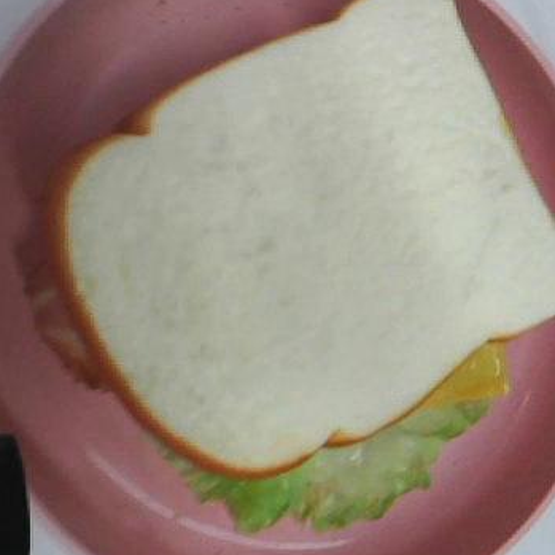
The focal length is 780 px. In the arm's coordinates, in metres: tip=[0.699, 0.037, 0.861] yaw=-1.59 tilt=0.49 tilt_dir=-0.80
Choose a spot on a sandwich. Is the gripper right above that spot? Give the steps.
Sandwich: at (304, 252)
Where the gripper would land: (187, 404)
Error right in the image ~ 0.028 m
Error up in the image ~ 0.038 m
Image right, in the arm's axes = (cos(yaw), sin(yaw)) = (cos(-1.59), sin(-1.59)) = (-0.019, -1.000)
Image up, in the arm's axes = (-sin(yaw), cos(yaw)) = (1.000, -0.019)
Move = error right * image right + error up * image up = 0.028 * (-0.019, -1.000) + 0.038 * (1.000, -0.019) = (0.037, -0.029) m
Target = tip + move = (0.699, 0.037) + (0.037, -0.029) = (0.736, 0.008) m
Distance to move = sqrt(0.037**2 + (-0.029)**2) = 0.047 m
Lined up (within 0.02 m)? 0.047 >= 0.02, so no
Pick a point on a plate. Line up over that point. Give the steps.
Plate: at (172, 5)
Where the gripper would land: (187, 404)
Error right in the image ~ 0.004 m
Error up in the image ~ 0.107 m
Image right, in the arm's axes = (cos(yaw), sin(yaw)) = (cos(-1.59), sin(-1.59)) = (-0.019, -1.000)
Image up, in the arm's axes = (-sin(yaw), cos(yaw)) = (1.000, -0.019)
Move = error right * image right + error up * image up = 0.004 * (-0.019, -1.000) + 0.107 * (1.000, -0.019) = (0.107, -0.006) m
Target = tip + move = (0.699, 0.037) + (0.107, -0.006) = (0.806, 0.031) m
Distance to move = sqrt(0.107**2 + (-0.006)**2) = 0.107 m
Lined up before the move (within 0.02 m)? 0.107 >= 0.02, so no
